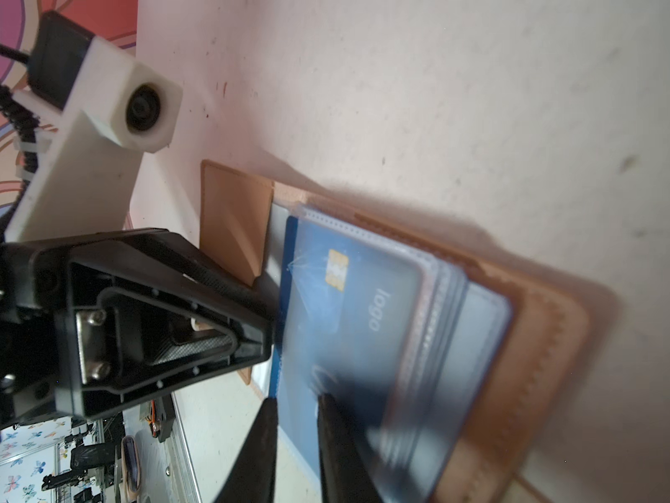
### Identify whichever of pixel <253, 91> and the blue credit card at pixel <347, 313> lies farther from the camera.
pixel <253, 91>

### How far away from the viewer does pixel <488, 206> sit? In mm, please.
approx. 68mm

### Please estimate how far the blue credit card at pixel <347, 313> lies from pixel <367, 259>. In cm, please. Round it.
approx. 2cm

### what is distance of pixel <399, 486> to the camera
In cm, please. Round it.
approx. 9cm

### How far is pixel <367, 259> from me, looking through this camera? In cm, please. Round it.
approx. 8cm

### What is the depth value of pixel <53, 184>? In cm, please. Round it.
approx. 10cm

